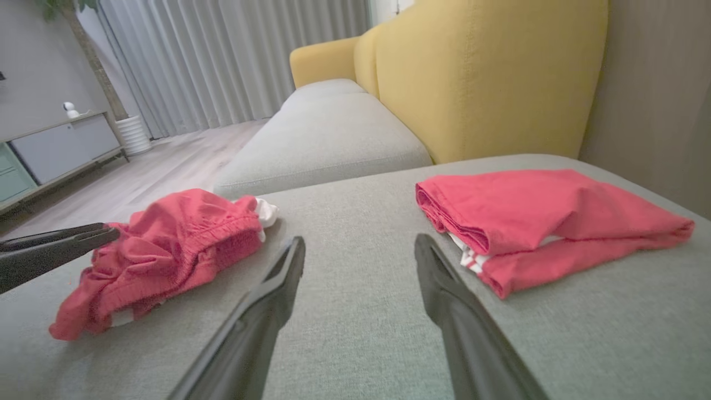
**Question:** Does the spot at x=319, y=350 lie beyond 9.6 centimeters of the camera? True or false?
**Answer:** True.

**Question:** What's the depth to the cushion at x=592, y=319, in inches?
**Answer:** 7.2 inches.

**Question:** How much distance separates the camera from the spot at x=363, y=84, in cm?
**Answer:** 200.4 centimeters.

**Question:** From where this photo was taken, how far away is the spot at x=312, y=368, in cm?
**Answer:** 18.2 centimeters.

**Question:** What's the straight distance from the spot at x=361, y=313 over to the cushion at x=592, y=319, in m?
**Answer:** 0.162 meters.

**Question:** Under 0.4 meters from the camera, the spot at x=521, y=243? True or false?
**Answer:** True.

